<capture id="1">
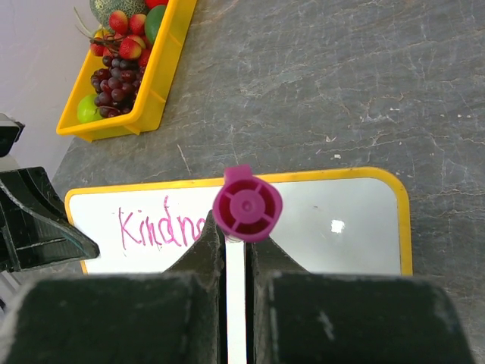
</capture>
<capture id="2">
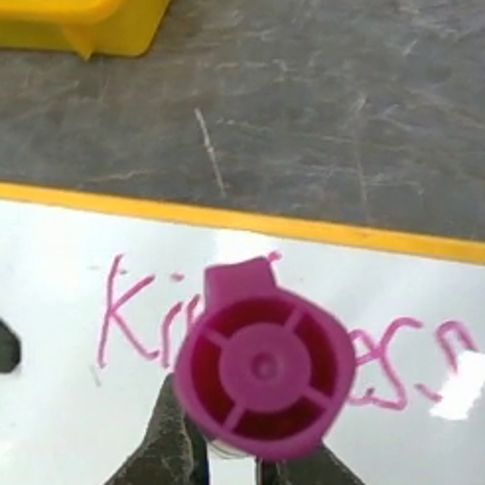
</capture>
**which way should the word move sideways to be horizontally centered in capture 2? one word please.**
left

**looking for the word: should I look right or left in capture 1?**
left

